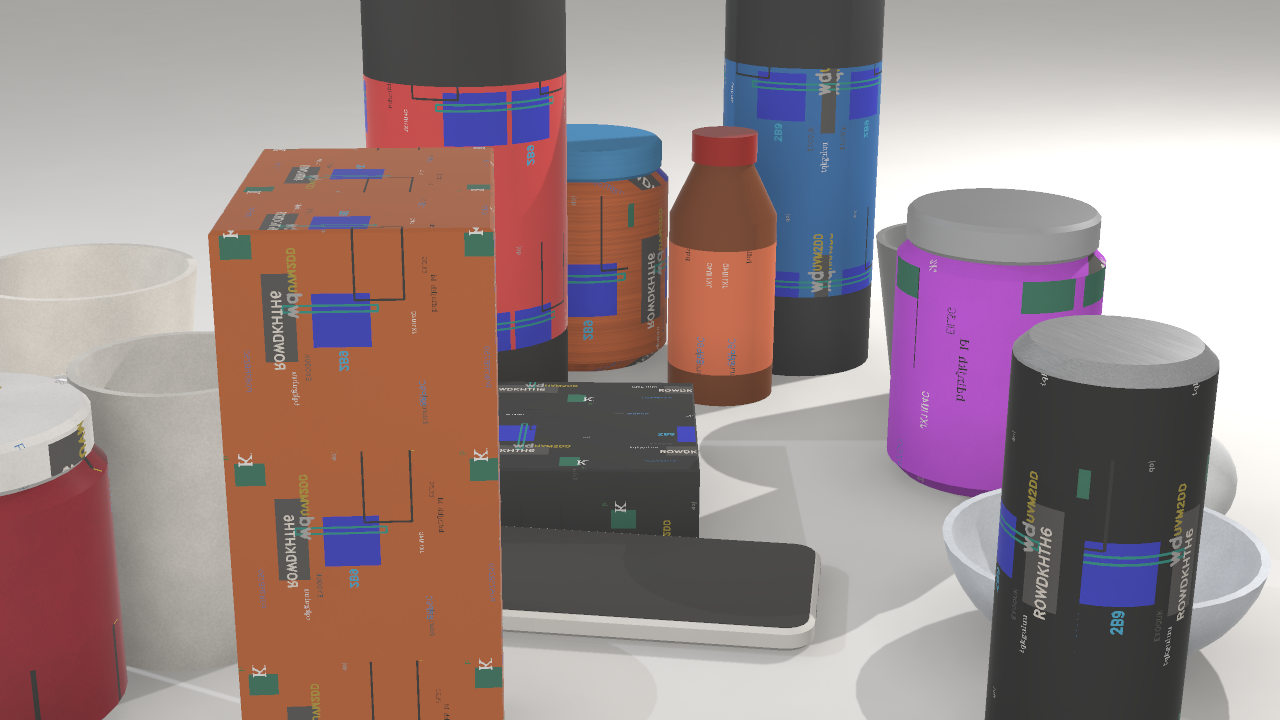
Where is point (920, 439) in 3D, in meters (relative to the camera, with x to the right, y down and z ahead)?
(0.114, 0.032, 0.714)

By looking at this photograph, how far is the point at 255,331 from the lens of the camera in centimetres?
40.7

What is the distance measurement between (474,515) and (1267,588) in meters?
0.34

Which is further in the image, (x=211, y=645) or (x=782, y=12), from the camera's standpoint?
(x=782, y=12)

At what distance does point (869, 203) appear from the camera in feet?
2.80

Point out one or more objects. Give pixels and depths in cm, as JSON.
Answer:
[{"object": "bottle", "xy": [722, 272], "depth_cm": 79.8}, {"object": "phone", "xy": [659, 588], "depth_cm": 61.0}]

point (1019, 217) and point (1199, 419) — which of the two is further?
point (1019, 217)

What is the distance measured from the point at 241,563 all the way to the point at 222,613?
0.15 m

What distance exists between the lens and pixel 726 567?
2.056ft

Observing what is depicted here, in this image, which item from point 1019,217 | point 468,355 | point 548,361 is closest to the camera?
point 468,355

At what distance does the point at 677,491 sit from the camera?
0.66m

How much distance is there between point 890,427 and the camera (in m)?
0.74

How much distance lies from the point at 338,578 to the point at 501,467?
0.23 m

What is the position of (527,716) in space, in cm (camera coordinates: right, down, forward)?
(-3.5, 11.0, 54.1)

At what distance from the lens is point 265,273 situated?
403 mm

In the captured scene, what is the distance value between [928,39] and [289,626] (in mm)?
1757

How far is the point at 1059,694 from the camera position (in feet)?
1.54

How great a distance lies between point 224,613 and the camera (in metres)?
0.57
